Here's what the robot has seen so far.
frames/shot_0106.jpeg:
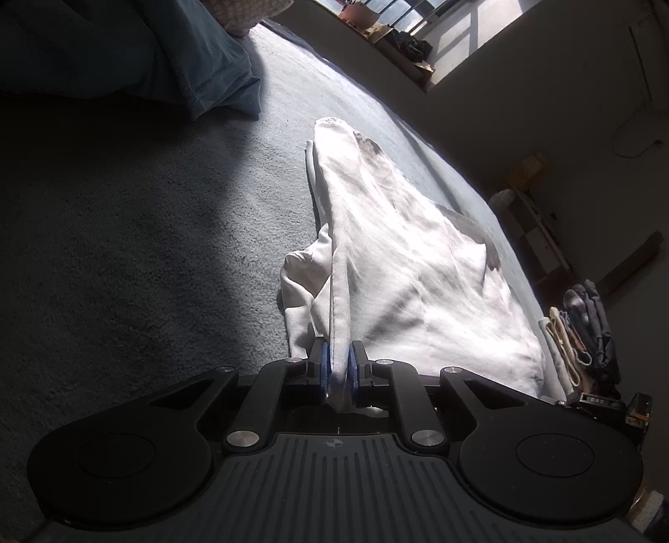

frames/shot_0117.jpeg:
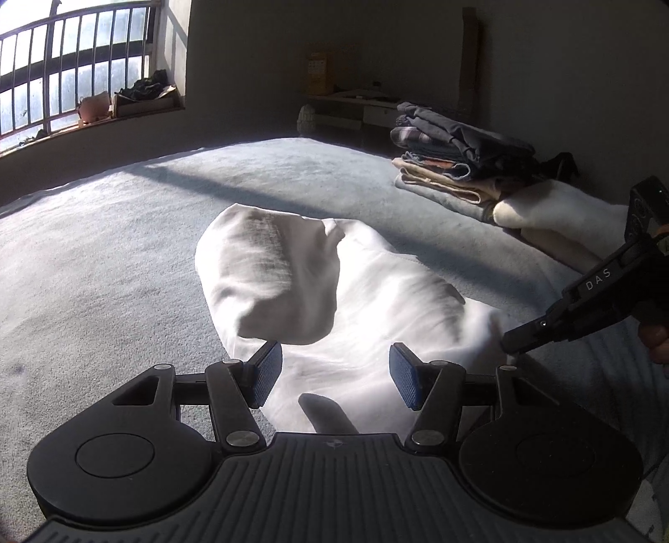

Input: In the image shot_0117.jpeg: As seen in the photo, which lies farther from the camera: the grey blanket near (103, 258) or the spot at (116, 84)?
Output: spot at (116, 84)
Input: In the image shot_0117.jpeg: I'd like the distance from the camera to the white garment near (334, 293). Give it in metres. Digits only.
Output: 0.27
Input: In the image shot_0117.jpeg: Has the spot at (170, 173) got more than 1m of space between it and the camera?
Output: nope
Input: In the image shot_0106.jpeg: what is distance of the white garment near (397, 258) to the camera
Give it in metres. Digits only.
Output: 0.22
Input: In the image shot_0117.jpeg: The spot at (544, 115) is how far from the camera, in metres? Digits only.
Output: 1.12
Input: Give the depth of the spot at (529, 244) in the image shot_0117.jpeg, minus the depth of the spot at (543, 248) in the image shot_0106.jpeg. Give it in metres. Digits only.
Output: -0.89
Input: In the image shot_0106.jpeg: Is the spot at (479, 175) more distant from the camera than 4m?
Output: nope
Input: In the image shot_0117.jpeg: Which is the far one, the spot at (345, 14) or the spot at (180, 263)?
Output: spot at (345, 14)
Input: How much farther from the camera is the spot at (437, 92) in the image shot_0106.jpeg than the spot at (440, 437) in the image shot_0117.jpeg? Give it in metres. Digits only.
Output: 1.29
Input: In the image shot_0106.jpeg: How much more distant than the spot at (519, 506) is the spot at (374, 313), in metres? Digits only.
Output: 0.14
